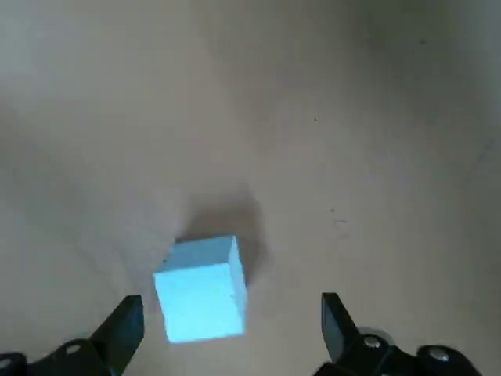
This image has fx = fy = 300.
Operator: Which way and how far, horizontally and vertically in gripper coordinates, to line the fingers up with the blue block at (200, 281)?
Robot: The in-plane displacement from the gripper axis to the blue block at (200, 281) amounts to 3.0 centimeters to the left and 2.3 centimeters down.
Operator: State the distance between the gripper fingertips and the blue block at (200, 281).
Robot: The blue block at (200, 281) is located 7.9 centimeters from the end effector's fingertips.
